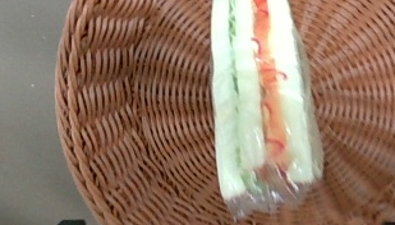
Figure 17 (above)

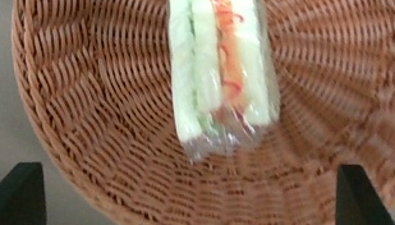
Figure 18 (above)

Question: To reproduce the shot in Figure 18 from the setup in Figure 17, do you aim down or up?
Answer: down

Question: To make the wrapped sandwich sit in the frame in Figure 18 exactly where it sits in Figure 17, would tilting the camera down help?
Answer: no

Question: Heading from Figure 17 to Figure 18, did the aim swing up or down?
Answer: down

